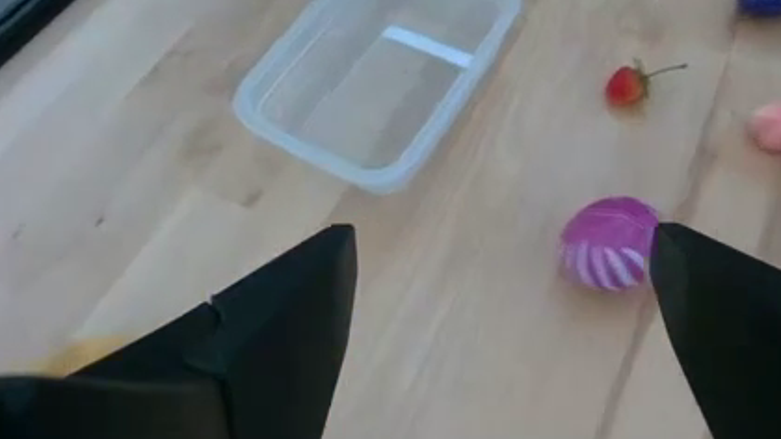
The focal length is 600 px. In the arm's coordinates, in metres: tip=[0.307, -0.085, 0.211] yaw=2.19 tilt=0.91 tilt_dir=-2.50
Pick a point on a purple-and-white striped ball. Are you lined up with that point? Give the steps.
Purple-and-white striped ball: pixel (605, 250)
Spot straight below the gripper: (490, 428)
Error right in the image ≈ 0.059 m
Error up in the image ≈ 0.074 m
Image right, in the arm's axes = (cos(yaw), sin(yaw)) = (cos(2.19), sin(2.19)) = (-0.580, 0.814)
Image up, in the arm's axes = (-sin(yaw), cos(yaw)) = (-0.814, -0.580)
Move = error right · image right + error up · image up = 0.059 · (-0.580, 0.814) + 0.074 · (-0.814, -0.580) = (-0.094, 0.005) m
Target = tip + move = (0.307, -0.085) + (-0.094, 0.005) = (0.213, -0.080) m
Length of the move = √((-0.094)² + 0.005²) = 0.094 m
Lined up (within 0.02 m)? 0.094 ≥ 0.02, so no
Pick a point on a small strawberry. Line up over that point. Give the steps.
Small strawberry: pixel (629, 80)
Spot straight below the gripper: (490, 428)
Error right in the image ≈ 0.097 m
Error up in the image ≈ 0.201 m
Image right, in the arm's axes = (cos(yaw), sin(yaw)) = (cos(2.19), sin(2.19)) = (-0.580, 0.814)
Image up, in the arm's axes = (-sin(yaw), cos(yaw)) = (-0.814, -0.580)
Move = error right · image right + error up · image up = 0.097 · (-0.580, 0.814) + 0.201 · (-0.814, -0.580) = (-0.220, -0.038) m
Target = tip + move = (0.307, -0.085) + (-0.220, -0.038) = (0.087, -0.123) m
Length of the move = √((-0.220)² + (-0.038)²) = 0.223 m
Lined up to begin with (within 0.02 m)? 0.223 ≥ 0.02, so no
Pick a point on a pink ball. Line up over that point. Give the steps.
Pink ball: pixel (778, 119)
Spot straight below the gripper: (490, 428)
Error right in the image ≈ 0.177 m
Error up in the image ≈ 0.162 m
Image right, in the arm's axes = (cos(yaw), sin(yaw)) = (cos(2.19), sin(2.19)) = (-0.580, 0.814)
Image up, in the arm's axes = (-sin(yaw), cos(yaw)) = (-0.814, -0.580)
Move = error right · image right + error up · image up = 0.177 · (-0.580, 0.814) + 0.162 · (-0.814, -0.580) = (-0.235, 0.050) m
Target = tip + move = (0.307, -0.085) + (-0.235, 0.050) = (0.072, -0.035) m
Length of the move = √((-0.235)² + 0.050²) = 0.240 m
Lined up to begin with (within 0.02 m)? 0.240 ≥ 0.02, so no
